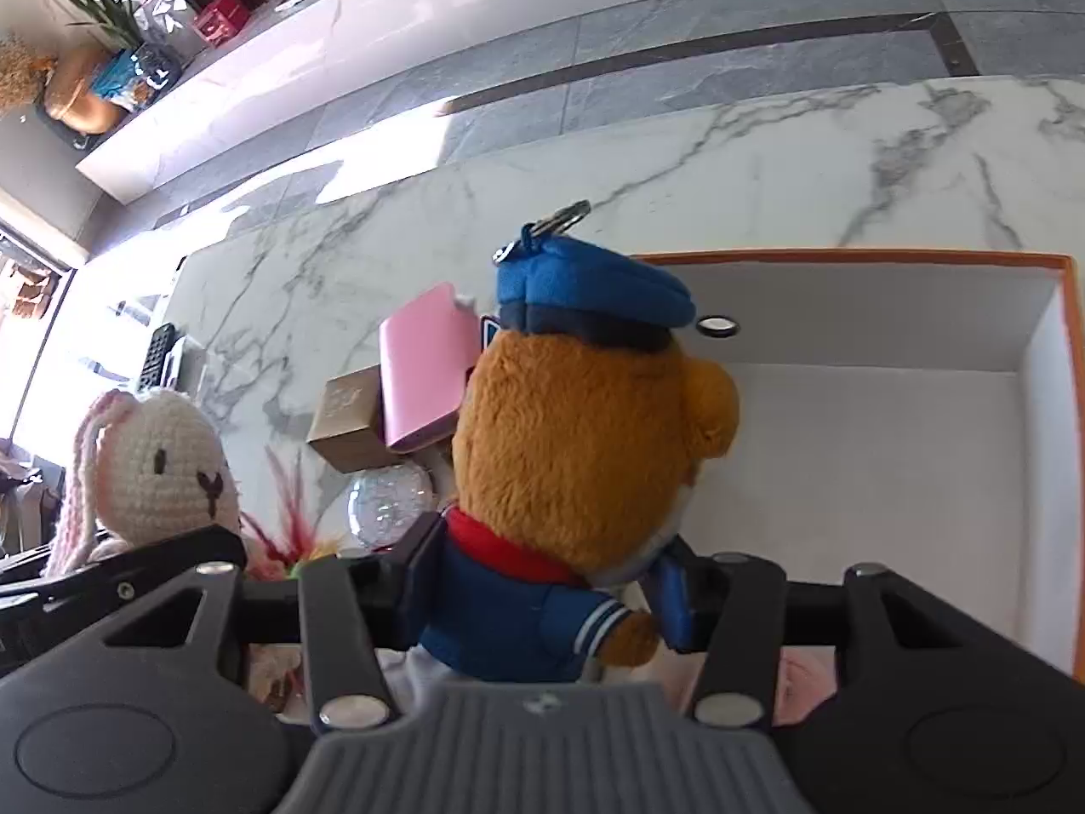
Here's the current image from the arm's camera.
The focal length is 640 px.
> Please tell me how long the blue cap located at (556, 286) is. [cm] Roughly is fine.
close to 4 centimetres
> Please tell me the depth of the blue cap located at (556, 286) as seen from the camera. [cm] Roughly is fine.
Its depth is about 11 centimetres.
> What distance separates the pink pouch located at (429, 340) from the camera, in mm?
About 413 millimetres.
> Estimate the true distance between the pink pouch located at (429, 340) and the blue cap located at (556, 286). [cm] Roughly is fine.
Around 31 centimetres.
